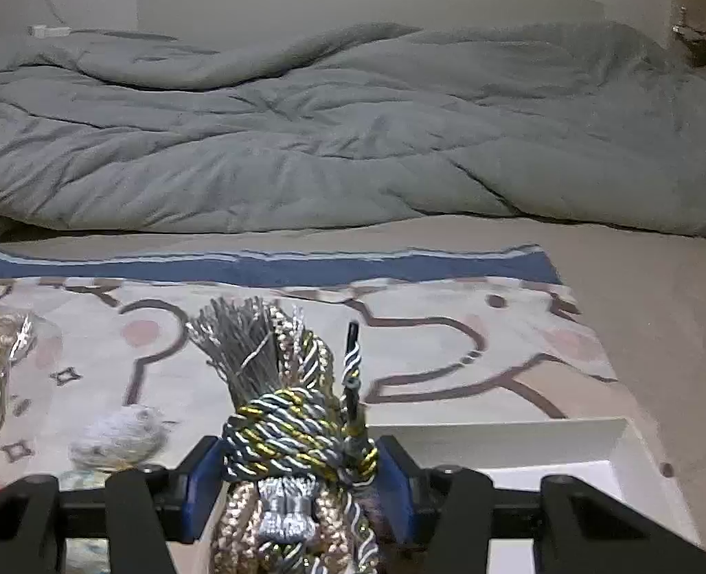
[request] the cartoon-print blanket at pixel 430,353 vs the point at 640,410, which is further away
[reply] The cartoon-print blanket at pixel 430,353
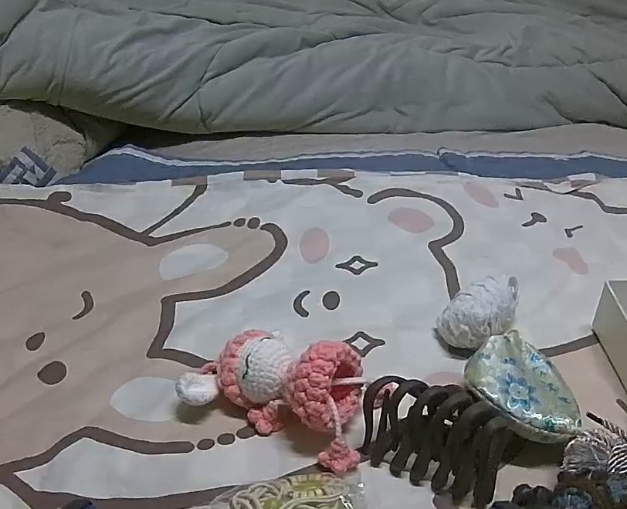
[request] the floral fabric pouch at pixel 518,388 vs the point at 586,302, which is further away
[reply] The point at 586,302
